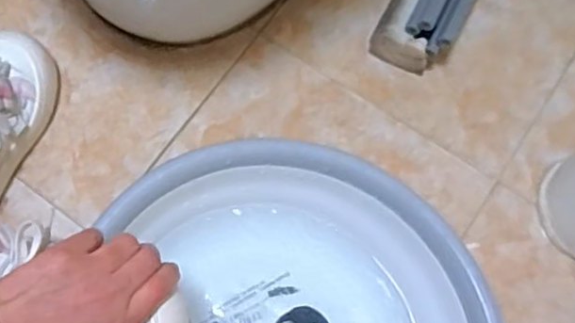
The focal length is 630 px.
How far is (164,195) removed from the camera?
20.87 inches

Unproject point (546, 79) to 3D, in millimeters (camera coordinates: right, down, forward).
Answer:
(276, -90, 754)

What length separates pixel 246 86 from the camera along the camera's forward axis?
0.70 meters

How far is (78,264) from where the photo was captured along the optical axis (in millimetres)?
387

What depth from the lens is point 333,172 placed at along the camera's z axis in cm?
55.3

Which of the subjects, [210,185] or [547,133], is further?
[547,133]

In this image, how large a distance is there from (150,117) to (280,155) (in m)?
0.19

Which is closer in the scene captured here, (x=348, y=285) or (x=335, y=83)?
(x=348, y=285)

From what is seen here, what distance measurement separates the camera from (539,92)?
747 millimetres

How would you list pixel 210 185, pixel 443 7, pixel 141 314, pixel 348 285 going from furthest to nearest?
pixel 443 7, pixel 348 285, pixel 210 185, pixel 141 314

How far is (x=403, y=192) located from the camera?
54.4 cm

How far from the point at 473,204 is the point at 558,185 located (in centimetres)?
7.9

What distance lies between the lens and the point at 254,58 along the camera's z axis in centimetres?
71.2

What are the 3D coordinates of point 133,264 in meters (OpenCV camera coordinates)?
(-0.106, 0.070, 0.416)

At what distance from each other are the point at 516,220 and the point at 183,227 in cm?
34.1

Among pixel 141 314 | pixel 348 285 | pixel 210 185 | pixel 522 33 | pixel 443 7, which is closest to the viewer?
pixel 141 314

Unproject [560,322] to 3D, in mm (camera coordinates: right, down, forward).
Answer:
(255, 155, 663)

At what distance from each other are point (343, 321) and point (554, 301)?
8.28 inches

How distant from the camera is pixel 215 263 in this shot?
60.3 cm

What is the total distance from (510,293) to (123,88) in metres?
0.45

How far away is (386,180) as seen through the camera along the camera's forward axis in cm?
54.7

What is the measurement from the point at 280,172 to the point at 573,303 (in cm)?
32.6

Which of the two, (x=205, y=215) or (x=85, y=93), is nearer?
(x=205, y=215)
